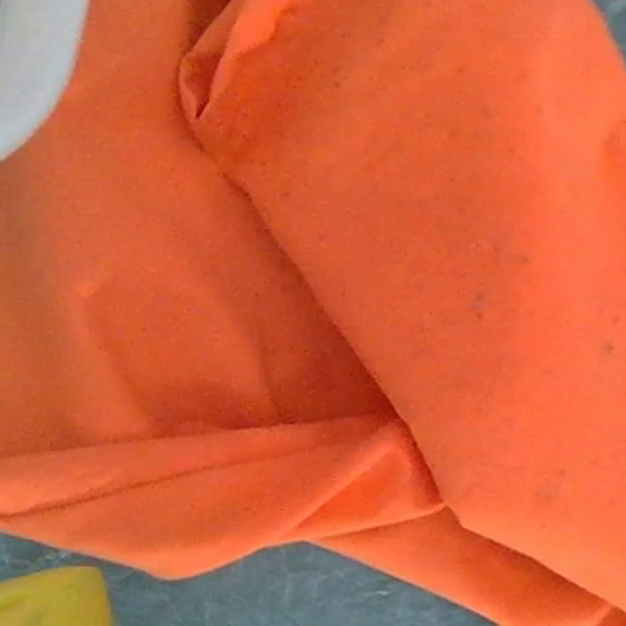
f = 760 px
### Report fingertip-to-orange cloth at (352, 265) range. Tell me briefly.
15 centimetres, roughly.

